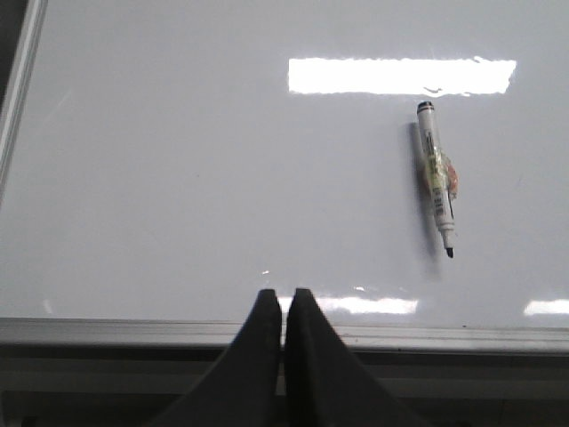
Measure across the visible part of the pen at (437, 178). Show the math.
Actual size: about 13.9 cm
Opposite edges: (425, 101), (451, 257)
Size in pixels = sqrt((451 - 425)^2 + (257 - 101)^2) = 158 px
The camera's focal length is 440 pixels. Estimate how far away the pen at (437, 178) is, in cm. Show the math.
Distance from the camera = focal length * actual size / size in pixels = 440 * 13.9 / 158 = 38.7 cm
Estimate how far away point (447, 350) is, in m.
0.347
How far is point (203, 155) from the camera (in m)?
0.381
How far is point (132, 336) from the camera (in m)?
0.332
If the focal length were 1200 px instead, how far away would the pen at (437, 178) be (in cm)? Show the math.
Distance from the camera = focal length * actual size / size in pixels = 1200 * 13.9 / 158 = 105.6 cm
